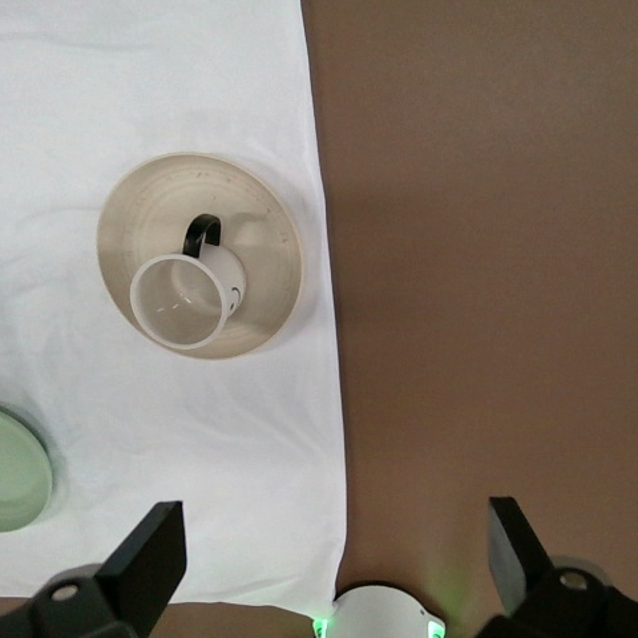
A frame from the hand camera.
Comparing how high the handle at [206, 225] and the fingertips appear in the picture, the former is higher.
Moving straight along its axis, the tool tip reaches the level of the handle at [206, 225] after 14.0 in.
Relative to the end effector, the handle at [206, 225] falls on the left.
